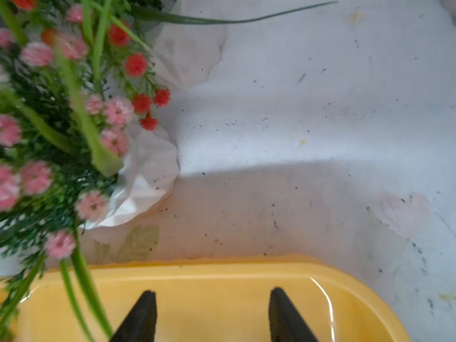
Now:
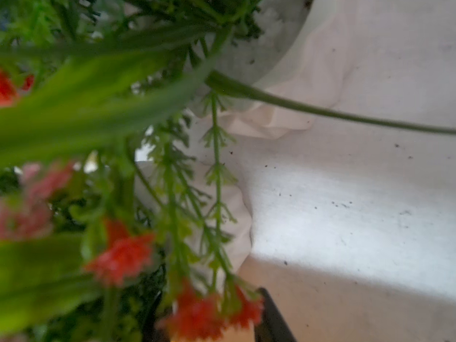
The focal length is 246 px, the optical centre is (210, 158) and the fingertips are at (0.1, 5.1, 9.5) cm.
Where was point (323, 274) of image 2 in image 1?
[227, 172]
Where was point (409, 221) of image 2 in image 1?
[267, 123]
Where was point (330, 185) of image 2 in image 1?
[223, 113]
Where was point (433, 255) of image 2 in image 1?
[281, 140]
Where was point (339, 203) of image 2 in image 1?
[230, 123]
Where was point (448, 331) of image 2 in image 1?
[295, 181]
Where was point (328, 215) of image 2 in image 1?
[224, 132]
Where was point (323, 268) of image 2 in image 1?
[227, 168]
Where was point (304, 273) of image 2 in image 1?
[216, 176]
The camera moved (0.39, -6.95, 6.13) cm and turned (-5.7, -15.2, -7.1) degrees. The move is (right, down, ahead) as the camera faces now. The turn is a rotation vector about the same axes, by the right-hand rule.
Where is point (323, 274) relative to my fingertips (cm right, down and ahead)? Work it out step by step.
In image 1: (227, 172)
Lens distortion: small
Corrected for the turn = (227, 172) rotated by (5.7, 15.2, 7.1) degrees = (295, 154)
Disparity in y = 154 - 274 = -120 px
Pixels from centre = 154 - 158 = -4 px
Depth = (focal length × move down - pixels from centre × move ahead) / disparity = (246 × (-6.95) - (-4) × 6.13) / (-120) = (-1709.7 - (-24.52)) / (-120) = -1685.18 / (-120) = 14.0 cm
Right of the camera ≈ 6.5 cm
Down from the camera ≈ 6.2 cm
From the fingertips = (right, down, depth) - fingertips = (6.5, 6.2, 14.0) - (0.1, 5.1, 9.5) = (6.4, 1.1, 4.5) cm
If I closed now, would that point be between the fingertips? no
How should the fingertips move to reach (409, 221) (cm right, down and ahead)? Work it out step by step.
In image 1: (267, 123)
Lens distortion: small
Corrected for the turn = (267, 123) rotated by (5.7, 15.2, 7.1) degrees = (350, 105)
Disparity in y = 105 - 221 = -116 px
Pixels from centre = 105 - 158 = -53 px
Depth = (focal length × move down - pixels from centre × move ahead) / disparity = (246 × (-6.95) - (-53) × 6.13) / (-116) = (-1709.7 - (-324.89)) / (-116) = -1384.81 / (-116) = 11.9 cm
Right of the camera ≈ 9.7 cm
Down from the camera ≈ 2.8 cm
From the fingertips = (right, down, depth) - fingertips = (9.7, 2.8, 11.9) - (0.1, 5.1, 9.5) = (9.6, -2.3, 2.4) cm
If I closed now, would that point be between the fingertips? no
